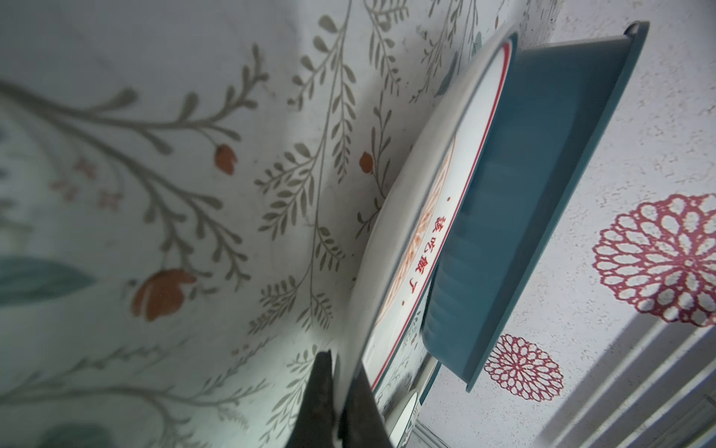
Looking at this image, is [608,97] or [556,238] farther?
[556,238]

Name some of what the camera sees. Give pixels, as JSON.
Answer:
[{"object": "sunburst plate", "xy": [422, 217]}]

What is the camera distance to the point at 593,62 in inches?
5.42

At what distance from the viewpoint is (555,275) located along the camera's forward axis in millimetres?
513

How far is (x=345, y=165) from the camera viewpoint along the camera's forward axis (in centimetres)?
9.3

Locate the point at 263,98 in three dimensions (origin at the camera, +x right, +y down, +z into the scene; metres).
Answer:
(-0.018, -0.028, 0.061)

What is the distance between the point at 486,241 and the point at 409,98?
0.455ft

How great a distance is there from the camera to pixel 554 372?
57.0 cm

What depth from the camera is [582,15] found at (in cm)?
38.5

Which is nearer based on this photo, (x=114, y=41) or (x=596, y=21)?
(x=114, y=41)

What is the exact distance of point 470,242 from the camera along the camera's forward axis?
210 millimetres

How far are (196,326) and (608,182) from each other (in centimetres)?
61.8

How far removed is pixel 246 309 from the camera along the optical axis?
80mm

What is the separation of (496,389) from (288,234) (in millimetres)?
859

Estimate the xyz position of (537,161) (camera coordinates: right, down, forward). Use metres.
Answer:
(0.125, -0.035, 0.155)

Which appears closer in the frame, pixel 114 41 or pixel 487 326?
pixel 114 41

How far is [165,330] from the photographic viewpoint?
62mm

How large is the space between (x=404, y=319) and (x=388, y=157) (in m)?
0.122
